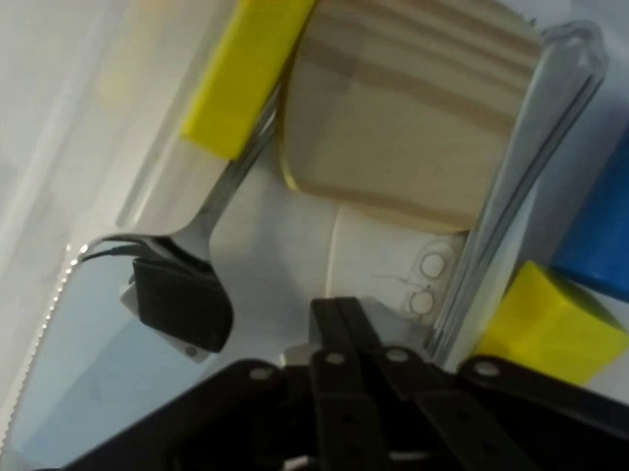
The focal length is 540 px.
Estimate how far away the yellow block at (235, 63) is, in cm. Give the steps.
Actual span ≈ 1.7 cm
Endpoints: (213, 53), (276, 83)
Span in the image = sqrt((276 - 213)^2 + (83 - 53)^2) = 70 px
Depth = focal length * actual span / span in the image = 540 * 1.7 / 70 = 13.1 cm
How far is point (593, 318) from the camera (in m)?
0.165
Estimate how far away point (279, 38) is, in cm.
13.4
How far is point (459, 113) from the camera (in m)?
0.157
